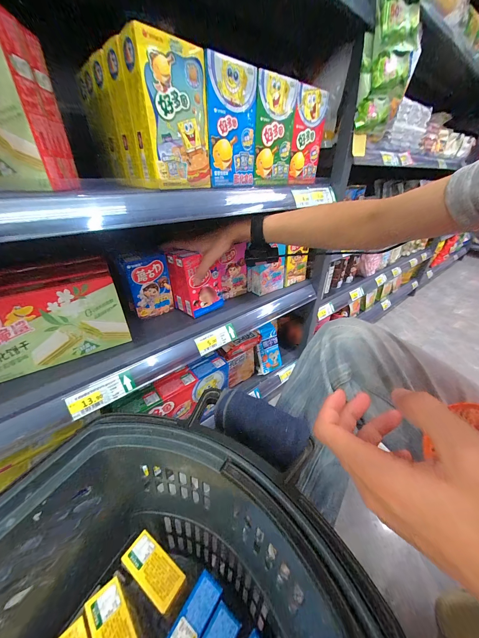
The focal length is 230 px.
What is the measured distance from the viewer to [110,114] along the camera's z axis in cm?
33.5

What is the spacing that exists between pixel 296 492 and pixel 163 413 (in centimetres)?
33.9

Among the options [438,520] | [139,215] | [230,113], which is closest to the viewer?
[438,520]

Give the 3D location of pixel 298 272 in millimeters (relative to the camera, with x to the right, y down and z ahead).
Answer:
(170, -135, 675)

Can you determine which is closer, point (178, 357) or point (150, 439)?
point (150, 439)

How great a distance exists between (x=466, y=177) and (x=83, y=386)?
0.565 m

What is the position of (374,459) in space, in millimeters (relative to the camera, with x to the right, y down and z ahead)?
(88, 91, 152)

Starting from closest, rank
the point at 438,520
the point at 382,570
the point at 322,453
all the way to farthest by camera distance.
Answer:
1. the point at 438,520
2. the point at 322,453
3. the point at 382,570

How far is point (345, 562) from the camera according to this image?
214 mm

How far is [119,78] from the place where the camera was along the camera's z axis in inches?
11.19

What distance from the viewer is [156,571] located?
0.333 meters

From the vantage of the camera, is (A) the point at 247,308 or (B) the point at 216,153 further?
(A) the point at 247,308

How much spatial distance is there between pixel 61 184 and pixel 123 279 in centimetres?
20.8

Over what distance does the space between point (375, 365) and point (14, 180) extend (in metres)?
0.542

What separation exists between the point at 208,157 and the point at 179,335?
0.315 meters

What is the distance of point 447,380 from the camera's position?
1.149ft

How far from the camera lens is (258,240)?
45.4cm

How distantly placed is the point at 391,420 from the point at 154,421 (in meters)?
0.284

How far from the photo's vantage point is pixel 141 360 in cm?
42.1

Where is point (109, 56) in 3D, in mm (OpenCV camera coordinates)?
(-159, -321, 287)

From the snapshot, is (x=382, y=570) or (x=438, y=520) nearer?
(x=438, y=520)

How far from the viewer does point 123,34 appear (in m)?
0.256

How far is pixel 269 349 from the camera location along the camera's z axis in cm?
75.5
